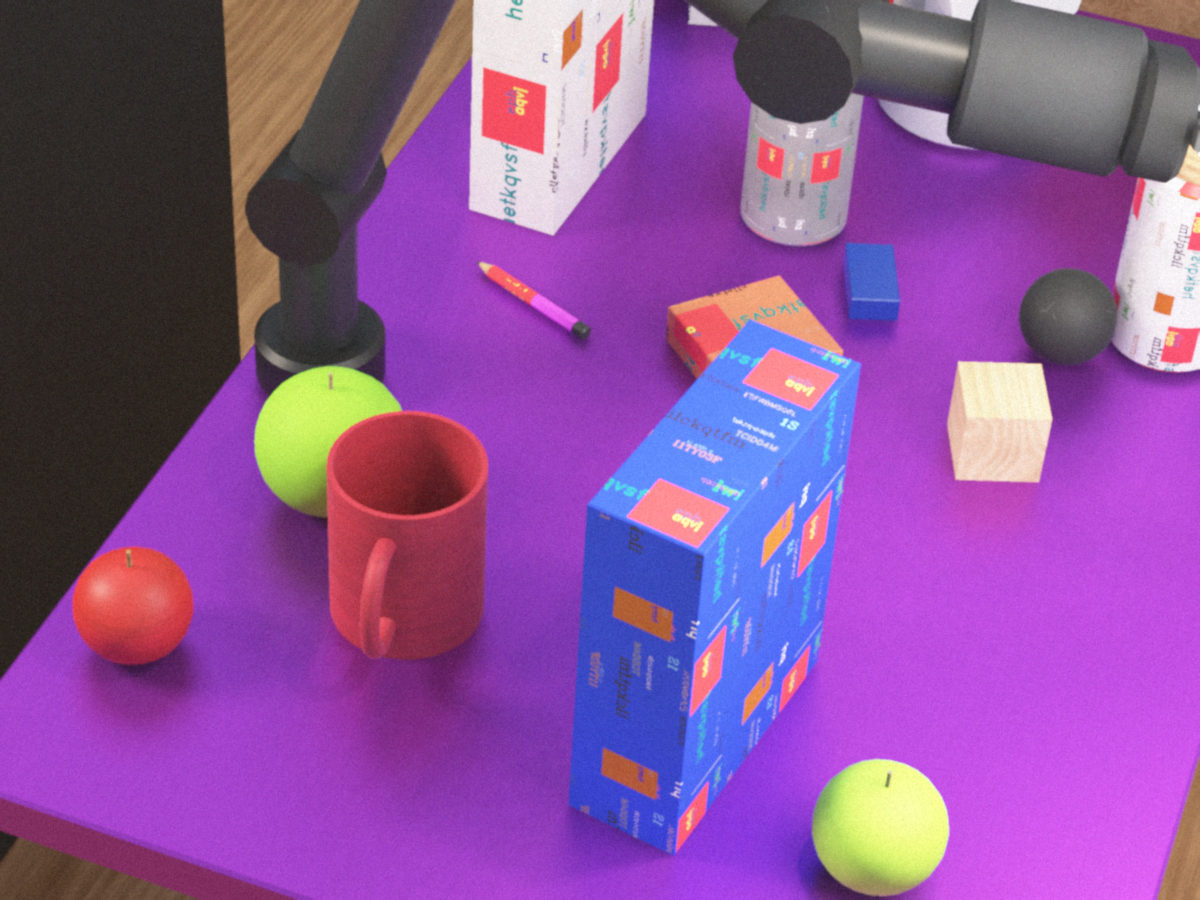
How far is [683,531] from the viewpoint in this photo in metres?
1.223

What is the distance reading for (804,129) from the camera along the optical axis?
164.7 centimetres

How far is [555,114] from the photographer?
64.86 inches

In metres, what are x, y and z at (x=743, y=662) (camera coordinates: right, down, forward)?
(0.068, 0.101, 1.330)

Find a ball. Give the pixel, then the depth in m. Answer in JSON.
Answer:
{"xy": [1068, 317], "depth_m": 1.600}

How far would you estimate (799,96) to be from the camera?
1.258 meters

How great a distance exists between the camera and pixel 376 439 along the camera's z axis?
143.5 cm

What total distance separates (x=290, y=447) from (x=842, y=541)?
304 mm

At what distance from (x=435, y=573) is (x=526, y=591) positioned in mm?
90

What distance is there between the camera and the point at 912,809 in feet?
4.282

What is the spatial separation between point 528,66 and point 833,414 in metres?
0.416

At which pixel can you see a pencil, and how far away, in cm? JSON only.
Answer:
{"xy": [536, 300], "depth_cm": 164.9}

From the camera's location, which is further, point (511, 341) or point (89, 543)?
point (89, 543)

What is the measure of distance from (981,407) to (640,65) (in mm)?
366

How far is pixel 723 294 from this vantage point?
1632 millimetres

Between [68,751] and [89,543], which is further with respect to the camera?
[89,543]

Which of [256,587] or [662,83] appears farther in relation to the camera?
[662,83]

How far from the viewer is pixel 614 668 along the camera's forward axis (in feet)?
4.233

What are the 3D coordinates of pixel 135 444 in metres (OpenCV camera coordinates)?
(-0.382, -0.005, 2.294)
